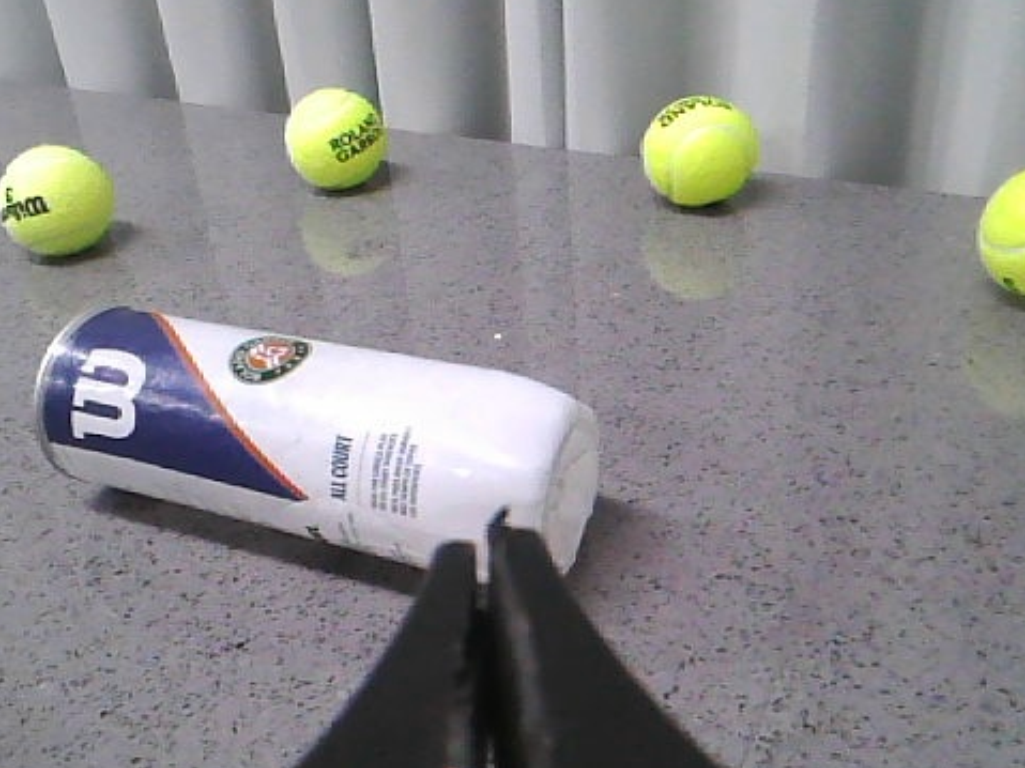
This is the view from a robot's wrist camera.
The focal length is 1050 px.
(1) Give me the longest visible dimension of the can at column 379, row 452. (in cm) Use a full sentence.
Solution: From one end to the other, the can at column 379, row 452 is roughly 20.9 cm.
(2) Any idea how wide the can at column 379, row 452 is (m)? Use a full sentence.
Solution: The width of the can at column 379, row 452 is 0.068 m.
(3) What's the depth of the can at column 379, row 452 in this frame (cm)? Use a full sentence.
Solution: Looking through the camera, the can at column 379, row 452 is about 33.8 cm away.
